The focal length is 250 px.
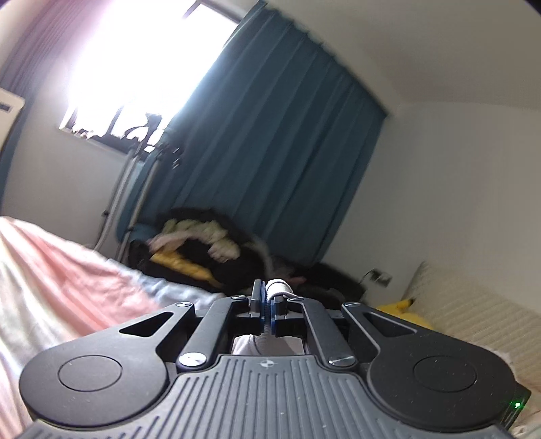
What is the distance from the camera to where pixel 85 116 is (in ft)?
4.12

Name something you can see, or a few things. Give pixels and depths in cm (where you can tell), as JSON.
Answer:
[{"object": "cream pillow", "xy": [473, 314], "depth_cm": 101.6}, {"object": "yellow plush toy", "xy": [406, 307], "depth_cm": 115.3}, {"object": "teal curtain", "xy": [271, 135], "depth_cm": 174.3}, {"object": "white ribbed garment", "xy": [279, 287]}]

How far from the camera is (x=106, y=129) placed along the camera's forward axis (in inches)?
53.53

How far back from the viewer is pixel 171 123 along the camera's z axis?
1.40 meters

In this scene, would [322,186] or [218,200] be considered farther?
[322,186]

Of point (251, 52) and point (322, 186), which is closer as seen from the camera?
point (251, 52)

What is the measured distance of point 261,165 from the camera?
180.8cm

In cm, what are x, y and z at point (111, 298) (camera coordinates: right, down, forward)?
(-30.5, 14.0, 41.2)

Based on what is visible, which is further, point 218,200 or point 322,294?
point 218,200

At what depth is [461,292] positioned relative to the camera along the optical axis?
1.15m

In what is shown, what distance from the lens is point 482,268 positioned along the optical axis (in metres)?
1.12

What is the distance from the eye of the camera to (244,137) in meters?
1.66

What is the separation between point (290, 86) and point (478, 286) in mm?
1879

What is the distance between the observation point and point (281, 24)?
1.51 meters

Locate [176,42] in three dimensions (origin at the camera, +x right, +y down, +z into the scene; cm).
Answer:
(-65.5, -132.4, 137.4)

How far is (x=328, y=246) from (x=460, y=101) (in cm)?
186.9

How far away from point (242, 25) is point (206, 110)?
0.74 m

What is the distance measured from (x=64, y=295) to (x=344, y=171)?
220.9 centimetres
